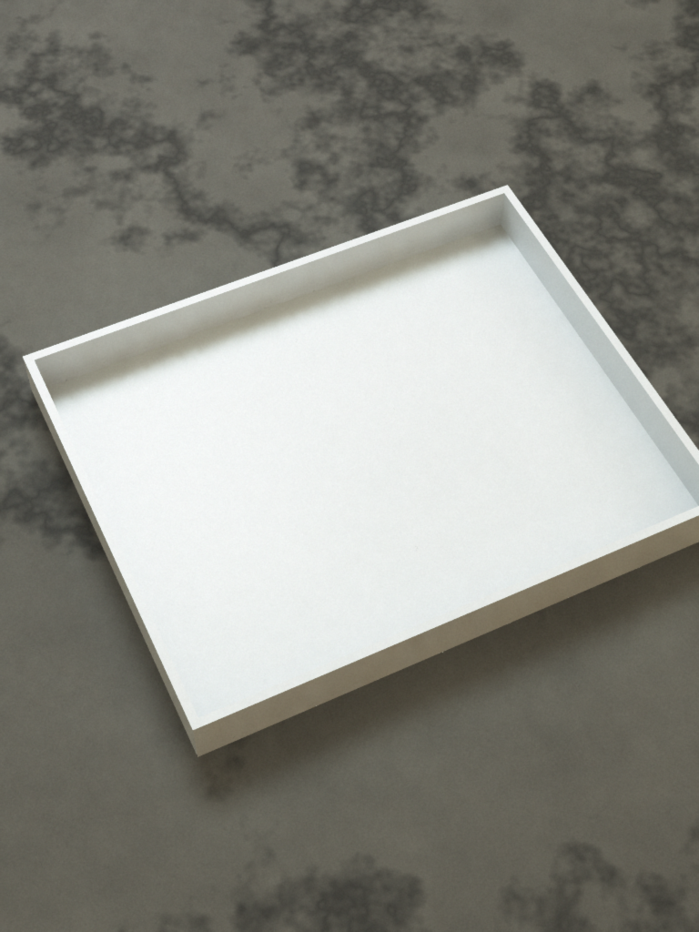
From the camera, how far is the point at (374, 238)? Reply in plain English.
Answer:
Estimated at 0.686 meters.
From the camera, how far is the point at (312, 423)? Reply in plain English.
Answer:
Estimated at 0.656 meters.
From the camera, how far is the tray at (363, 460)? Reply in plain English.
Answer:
Estimated at 0.646 meters.
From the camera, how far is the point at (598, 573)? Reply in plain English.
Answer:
Estimated at 0.610 meters.
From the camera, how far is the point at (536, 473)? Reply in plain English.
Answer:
Estimated at 0.643 meters.
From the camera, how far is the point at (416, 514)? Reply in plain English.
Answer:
Estimated at 0.632 meters.
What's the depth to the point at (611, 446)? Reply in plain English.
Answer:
0.651 meters from the camera.
